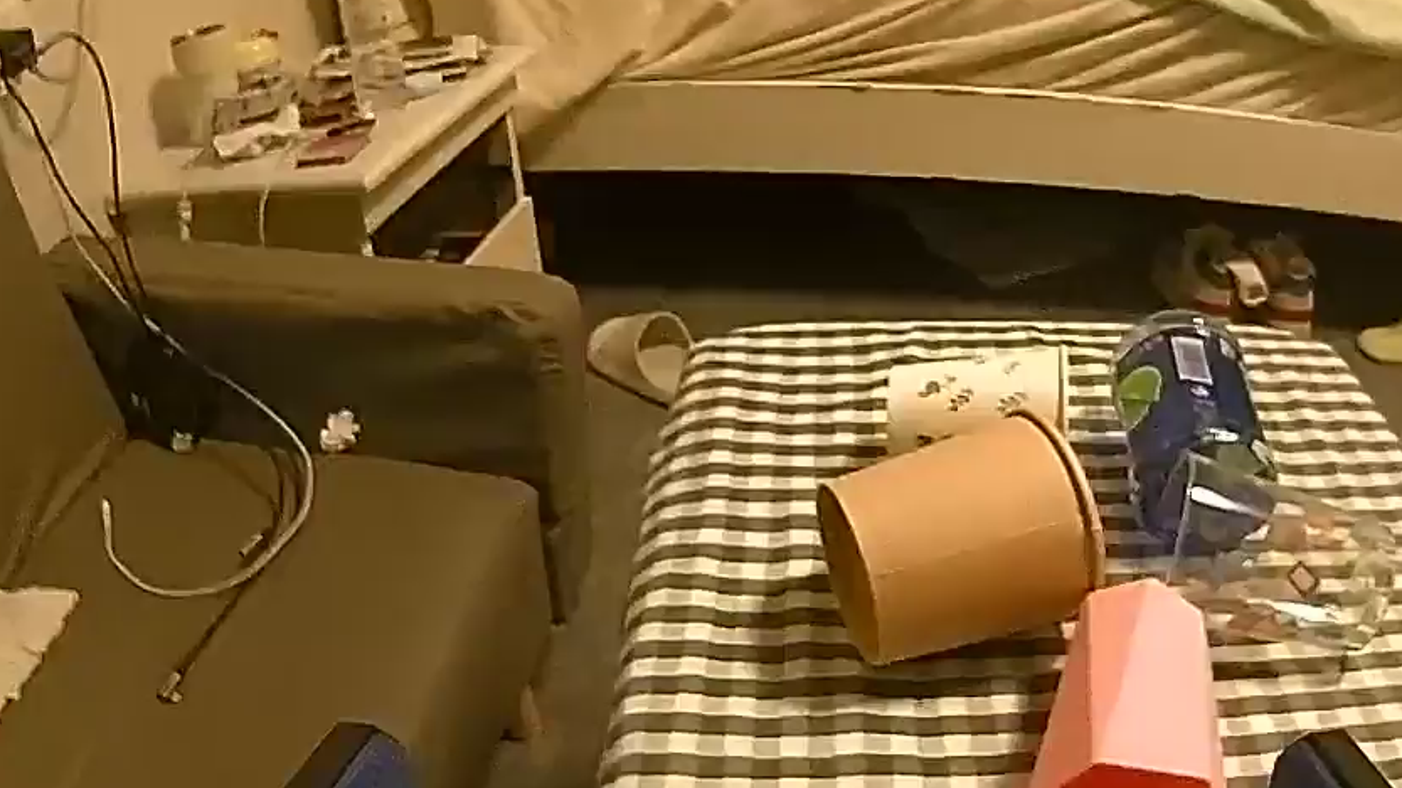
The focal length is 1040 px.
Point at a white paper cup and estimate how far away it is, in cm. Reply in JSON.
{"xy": [938, 401], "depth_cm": 45.9}
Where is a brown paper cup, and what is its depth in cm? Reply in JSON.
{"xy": [965, 537], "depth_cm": 36.7}
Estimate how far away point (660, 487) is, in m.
0.499
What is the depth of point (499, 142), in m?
1.372
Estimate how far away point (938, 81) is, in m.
1.401
